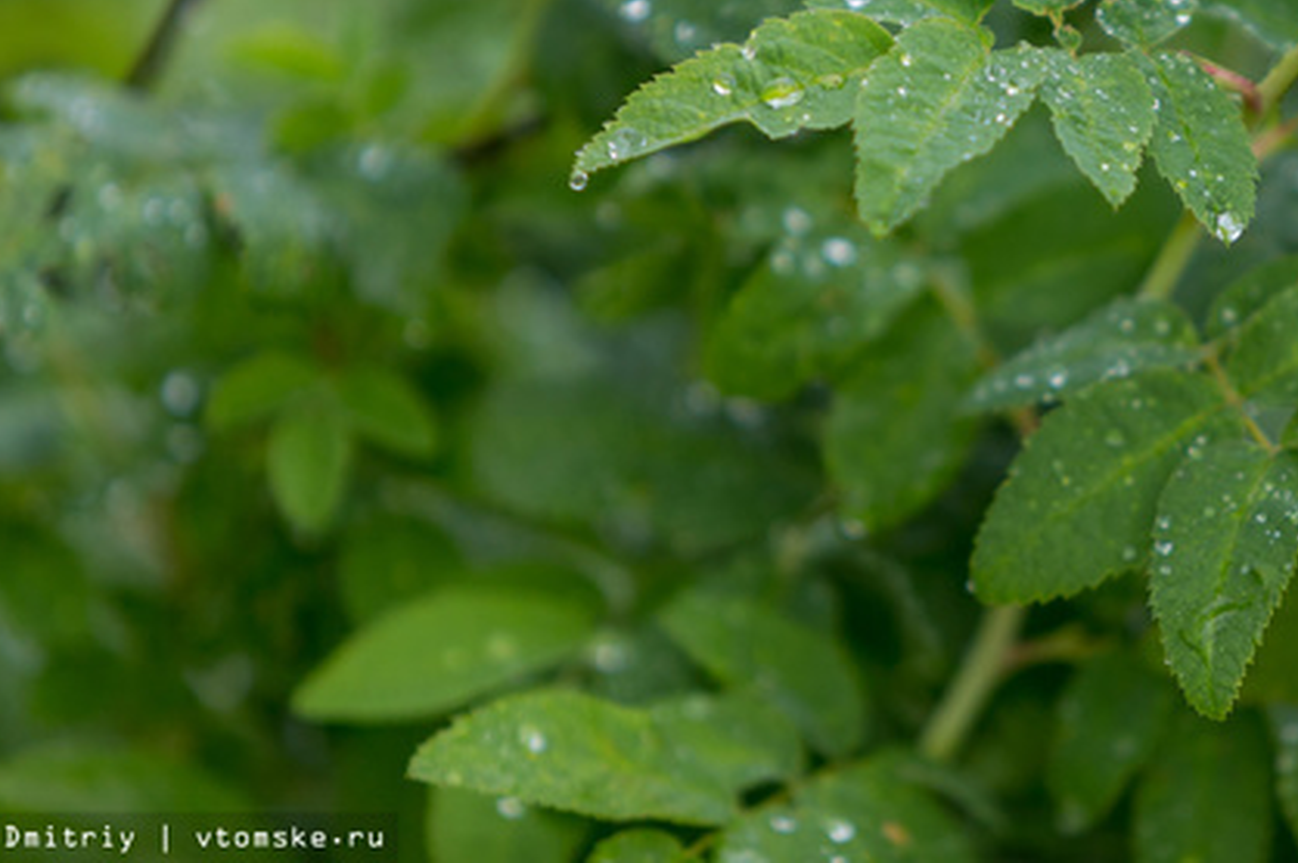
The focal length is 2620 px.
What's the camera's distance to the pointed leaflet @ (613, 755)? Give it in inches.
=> 11
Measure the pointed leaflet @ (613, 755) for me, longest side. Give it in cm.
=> 4
